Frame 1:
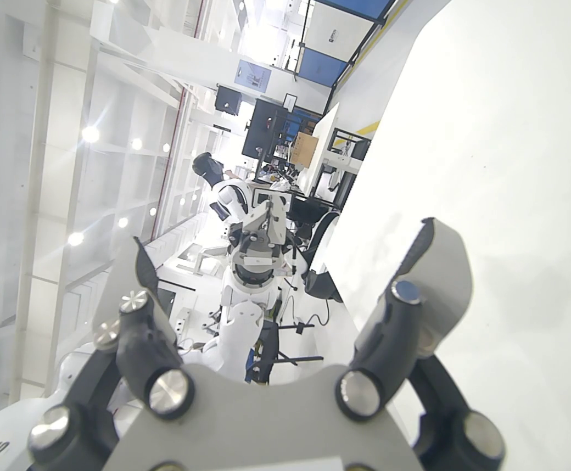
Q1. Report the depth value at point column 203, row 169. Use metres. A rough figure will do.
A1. 1.8

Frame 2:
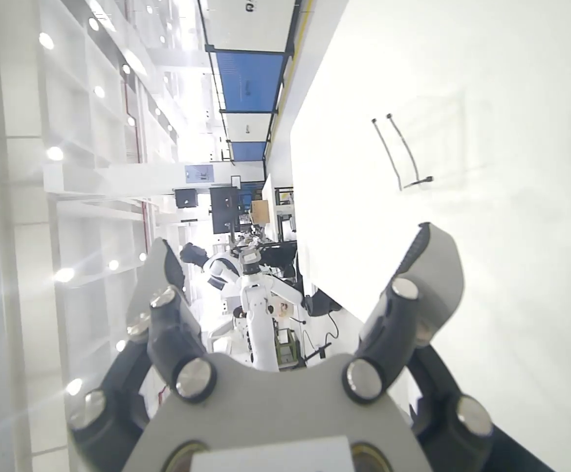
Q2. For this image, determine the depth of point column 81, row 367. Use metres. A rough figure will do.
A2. 4.5

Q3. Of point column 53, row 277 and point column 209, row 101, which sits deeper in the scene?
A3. point column 209, row 101

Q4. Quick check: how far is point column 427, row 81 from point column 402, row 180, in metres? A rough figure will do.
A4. 0.1

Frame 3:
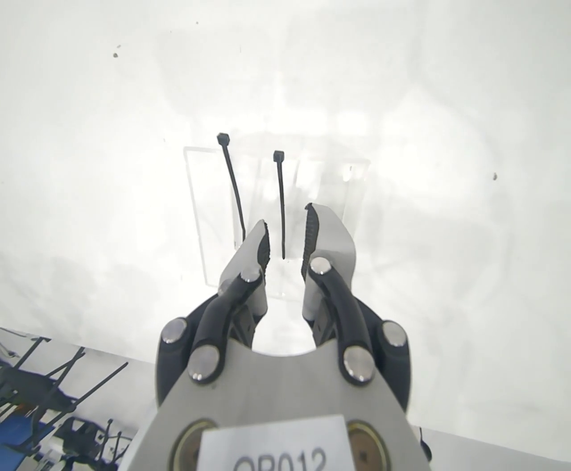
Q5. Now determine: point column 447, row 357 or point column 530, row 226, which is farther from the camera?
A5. point column 447, row 357

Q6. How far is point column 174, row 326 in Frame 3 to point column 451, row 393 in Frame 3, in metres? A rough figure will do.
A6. 0.3

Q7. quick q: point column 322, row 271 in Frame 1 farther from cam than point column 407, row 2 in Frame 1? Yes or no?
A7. no

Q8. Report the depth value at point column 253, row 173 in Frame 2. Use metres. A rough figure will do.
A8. 5.6

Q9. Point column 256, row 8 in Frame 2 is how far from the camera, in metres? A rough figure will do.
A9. 2.1

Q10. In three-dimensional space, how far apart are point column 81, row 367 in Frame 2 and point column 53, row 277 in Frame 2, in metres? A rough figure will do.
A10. 1.9

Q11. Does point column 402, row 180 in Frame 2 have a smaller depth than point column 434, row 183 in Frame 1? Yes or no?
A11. yes

